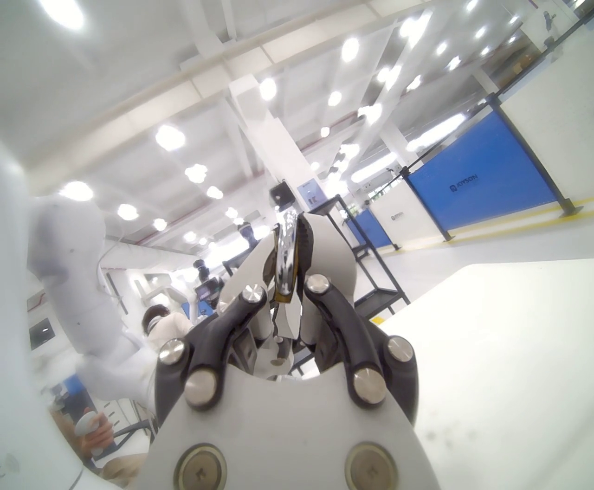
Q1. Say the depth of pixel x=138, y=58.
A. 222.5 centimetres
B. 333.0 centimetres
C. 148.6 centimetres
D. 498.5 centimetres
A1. A. 222.5 centimetres

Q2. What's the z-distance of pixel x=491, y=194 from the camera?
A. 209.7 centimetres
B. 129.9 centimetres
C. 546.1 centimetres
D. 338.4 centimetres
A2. A. 209.7 centimetres

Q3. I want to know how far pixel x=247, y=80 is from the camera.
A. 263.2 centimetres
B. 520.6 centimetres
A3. A. 263.2 centimetres

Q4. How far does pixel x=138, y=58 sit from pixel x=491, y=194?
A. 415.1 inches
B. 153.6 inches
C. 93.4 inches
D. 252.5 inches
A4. B. 153.6 inches

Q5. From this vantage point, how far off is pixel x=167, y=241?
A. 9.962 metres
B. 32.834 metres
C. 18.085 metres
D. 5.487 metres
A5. D. 5.487 metres

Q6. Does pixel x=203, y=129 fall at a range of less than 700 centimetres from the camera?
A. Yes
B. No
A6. A. Yes

